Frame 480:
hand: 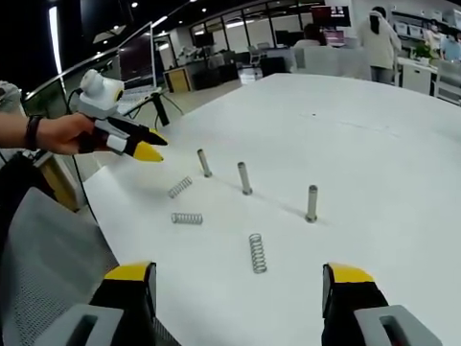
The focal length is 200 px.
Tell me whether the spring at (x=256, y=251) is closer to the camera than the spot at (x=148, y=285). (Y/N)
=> N.
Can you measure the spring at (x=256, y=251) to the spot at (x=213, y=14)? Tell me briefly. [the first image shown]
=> roughly 258.0 in
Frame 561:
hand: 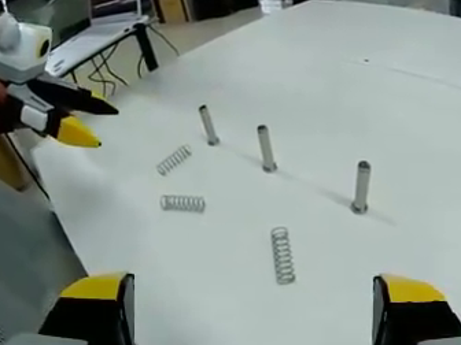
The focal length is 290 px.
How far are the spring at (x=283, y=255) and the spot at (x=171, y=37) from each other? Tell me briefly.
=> ~174.1 in
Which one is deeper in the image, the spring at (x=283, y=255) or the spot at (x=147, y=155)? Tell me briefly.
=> The spot at (x=147, y=155) is the more distant one.
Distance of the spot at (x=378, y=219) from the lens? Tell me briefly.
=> Close to 9.7 in.
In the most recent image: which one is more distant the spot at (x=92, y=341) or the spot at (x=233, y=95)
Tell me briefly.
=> That's the spot at (x=233, y=95).
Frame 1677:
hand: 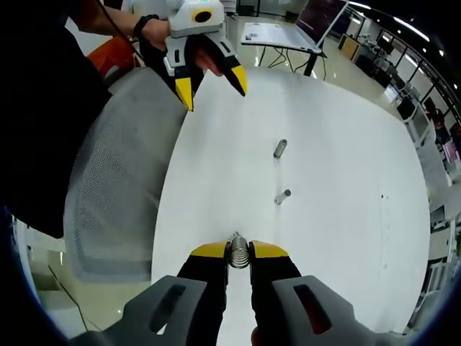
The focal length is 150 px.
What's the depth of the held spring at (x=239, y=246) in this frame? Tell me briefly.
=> Depth: 4.5 in.
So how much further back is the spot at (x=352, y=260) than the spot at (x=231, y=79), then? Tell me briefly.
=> Around 1.4 in, I think.
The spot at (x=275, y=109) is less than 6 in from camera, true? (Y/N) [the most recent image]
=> N.
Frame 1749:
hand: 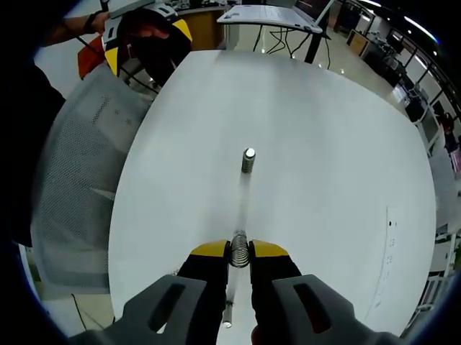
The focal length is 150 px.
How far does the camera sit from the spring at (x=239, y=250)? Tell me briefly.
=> 4.2 in or so.
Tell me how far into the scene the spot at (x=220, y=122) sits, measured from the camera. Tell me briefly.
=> Maybe 10.4 in.
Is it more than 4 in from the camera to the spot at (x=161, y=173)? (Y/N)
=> Y.
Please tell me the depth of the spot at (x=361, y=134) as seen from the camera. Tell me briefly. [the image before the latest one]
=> 14.5 in or so.
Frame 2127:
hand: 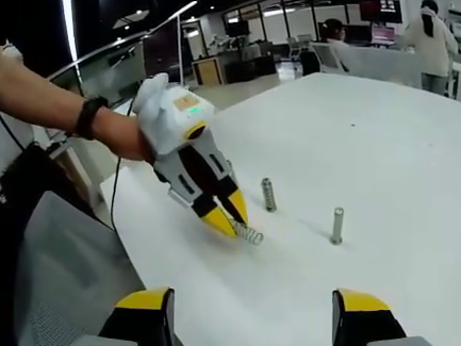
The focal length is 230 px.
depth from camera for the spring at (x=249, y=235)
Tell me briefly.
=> 10.5 in from the camera.
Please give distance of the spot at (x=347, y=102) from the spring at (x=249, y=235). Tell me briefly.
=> approx 24.7 in
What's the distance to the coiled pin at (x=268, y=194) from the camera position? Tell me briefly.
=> 12.9 in, roughly.
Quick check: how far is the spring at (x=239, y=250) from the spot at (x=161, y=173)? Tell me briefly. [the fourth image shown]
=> Roughly 7.4 in.
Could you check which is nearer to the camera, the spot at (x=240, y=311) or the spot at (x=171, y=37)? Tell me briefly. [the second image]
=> The spot at (x=240, y=311), I think.
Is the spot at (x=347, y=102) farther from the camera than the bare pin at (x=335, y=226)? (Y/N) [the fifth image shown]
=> Y.
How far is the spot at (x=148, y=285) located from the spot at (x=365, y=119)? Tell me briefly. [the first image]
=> Just about 23.5 in.
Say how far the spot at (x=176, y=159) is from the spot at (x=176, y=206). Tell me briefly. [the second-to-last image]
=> 3.1 in
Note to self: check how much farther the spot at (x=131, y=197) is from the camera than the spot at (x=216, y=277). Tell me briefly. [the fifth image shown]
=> Roughly 8.9 in farther from the camera.
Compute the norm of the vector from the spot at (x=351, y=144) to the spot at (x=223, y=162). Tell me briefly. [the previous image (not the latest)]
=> ~10.8 in
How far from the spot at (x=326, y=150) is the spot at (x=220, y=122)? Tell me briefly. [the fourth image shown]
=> About 8.1 in, straight-line.
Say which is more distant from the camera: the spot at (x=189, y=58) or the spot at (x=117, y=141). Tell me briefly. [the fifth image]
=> My answer is the spot at (x=189, y=58).
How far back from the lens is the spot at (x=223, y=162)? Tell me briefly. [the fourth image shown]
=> Around 9.4 in.
